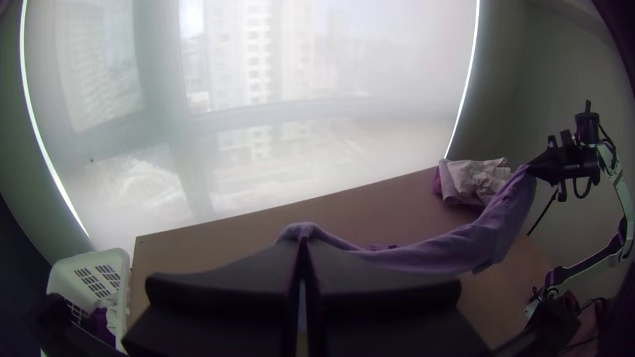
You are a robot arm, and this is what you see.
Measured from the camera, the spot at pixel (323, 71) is 690 mm away.
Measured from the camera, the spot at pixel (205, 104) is 626 mm away.
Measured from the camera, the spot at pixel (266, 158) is 820 mm away.
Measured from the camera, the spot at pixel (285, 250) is 79 mm away.
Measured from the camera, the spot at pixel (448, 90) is 898 mm away.
